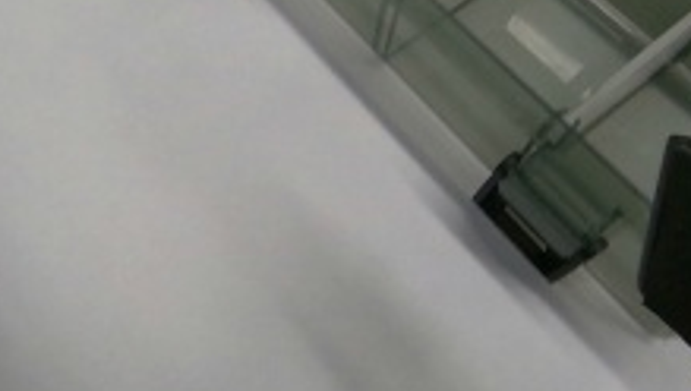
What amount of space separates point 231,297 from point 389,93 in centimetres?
7.0

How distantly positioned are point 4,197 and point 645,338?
161 mm

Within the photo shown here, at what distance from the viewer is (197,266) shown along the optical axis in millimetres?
170

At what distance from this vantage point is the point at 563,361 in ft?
0.560

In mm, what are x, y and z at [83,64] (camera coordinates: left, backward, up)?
(74, -184, 37)

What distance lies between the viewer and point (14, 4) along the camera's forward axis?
18.8 cm

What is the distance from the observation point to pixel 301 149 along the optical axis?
0.599ft

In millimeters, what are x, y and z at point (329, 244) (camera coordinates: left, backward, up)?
(5, -175, -12)

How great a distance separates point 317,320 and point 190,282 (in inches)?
1.26

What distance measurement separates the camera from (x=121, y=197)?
17.3 centimetres

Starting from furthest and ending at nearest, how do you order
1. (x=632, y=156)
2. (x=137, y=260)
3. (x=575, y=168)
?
(x=632, y=156) > (x=137, y=260) > (x=575, y=168)

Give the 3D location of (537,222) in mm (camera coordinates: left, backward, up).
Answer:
(-41, -157, -5)

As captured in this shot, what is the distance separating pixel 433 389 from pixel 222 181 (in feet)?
0.233

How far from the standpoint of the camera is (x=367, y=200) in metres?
0.180

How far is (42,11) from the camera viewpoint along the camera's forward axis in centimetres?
18.9

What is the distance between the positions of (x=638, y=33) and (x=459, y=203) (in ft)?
0.243

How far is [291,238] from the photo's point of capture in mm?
174

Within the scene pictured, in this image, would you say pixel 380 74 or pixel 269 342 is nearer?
pixel 269 342

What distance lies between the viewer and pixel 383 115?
18.8cm

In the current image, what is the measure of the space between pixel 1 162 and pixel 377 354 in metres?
0.109

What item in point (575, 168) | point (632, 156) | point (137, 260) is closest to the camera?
point (575, 168)

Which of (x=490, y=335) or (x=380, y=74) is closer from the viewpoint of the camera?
(x=490, y=335)

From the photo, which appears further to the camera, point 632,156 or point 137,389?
point 632,156
